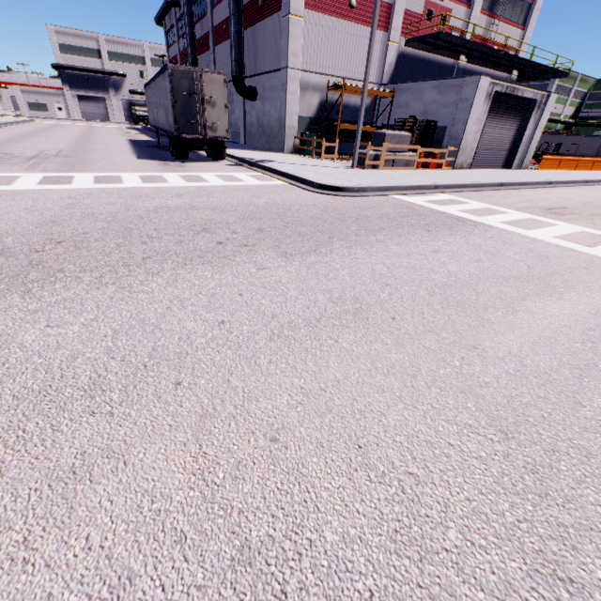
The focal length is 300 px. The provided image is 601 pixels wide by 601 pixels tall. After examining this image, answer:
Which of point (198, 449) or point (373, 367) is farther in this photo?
point (373, 367)

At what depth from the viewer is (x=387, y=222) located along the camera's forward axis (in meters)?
7.80

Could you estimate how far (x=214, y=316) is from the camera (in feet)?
11.5

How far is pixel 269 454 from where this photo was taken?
2.09m

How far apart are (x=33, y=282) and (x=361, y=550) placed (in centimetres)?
472

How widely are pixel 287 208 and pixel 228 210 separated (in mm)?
1668

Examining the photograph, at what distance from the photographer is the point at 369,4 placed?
1981 cm

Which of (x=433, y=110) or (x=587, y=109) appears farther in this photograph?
(x=587, y=109)

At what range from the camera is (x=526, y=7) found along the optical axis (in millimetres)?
26344

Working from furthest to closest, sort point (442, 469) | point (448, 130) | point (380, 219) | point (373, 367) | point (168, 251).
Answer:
point (448, 130)
point (380, 219)
point (168, 251)
point (373, 367)
point (442, 469)

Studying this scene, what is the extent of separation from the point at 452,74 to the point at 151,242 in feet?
103

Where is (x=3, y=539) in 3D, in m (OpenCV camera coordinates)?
(-1.56, 1.26, 1.58)

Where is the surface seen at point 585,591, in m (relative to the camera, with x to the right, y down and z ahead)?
(1.48, 1.51, 1.56)

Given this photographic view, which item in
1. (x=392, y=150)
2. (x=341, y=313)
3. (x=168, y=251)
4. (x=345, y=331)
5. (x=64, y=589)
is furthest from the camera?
(x=392, y=150)

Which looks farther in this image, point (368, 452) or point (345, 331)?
point (345, 331)

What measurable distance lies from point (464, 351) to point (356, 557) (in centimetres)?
235

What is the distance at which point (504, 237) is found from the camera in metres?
7.32

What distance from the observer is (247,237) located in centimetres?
603

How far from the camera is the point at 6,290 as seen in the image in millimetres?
3691

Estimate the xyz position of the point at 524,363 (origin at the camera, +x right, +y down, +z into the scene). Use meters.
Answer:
(2.34, 0.66, 3.14)

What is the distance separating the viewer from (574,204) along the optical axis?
12336 millimetres

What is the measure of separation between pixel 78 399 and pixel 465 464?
2953mm

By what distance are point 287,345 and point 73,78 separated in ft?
281
